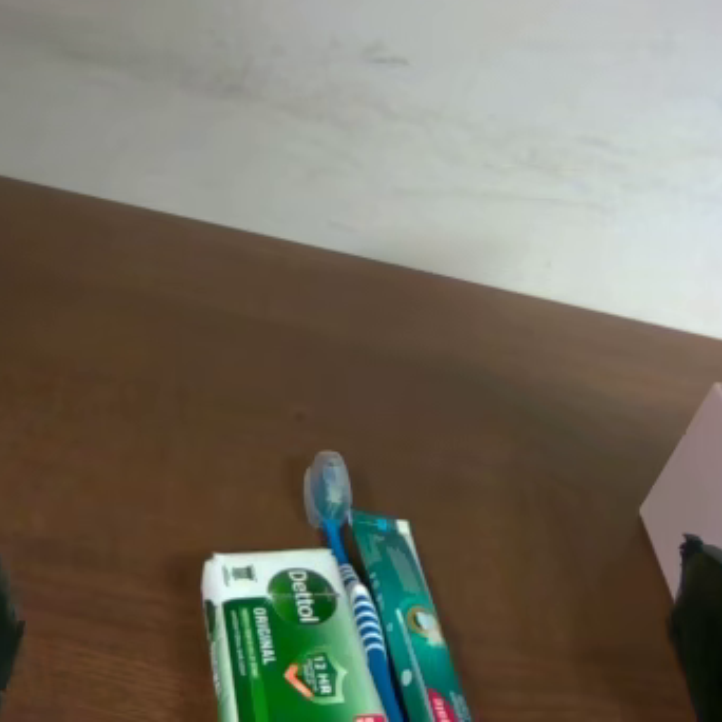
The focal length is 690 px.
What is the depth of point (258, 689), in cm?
22.8
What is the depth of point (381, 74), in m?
0.550
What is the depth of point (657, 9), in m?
0.508
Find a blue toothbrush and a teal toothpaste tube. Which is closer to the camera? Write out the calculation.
Blue toothbrush: pixel (328, 490), depth ≈ 33.0 cm
Teal toothpaste tube: pixel (421, 657), depth ≈ 26.3 cm
Comparison: 26.3 < 33.0
Closer to the camera: teal toothpaste tube
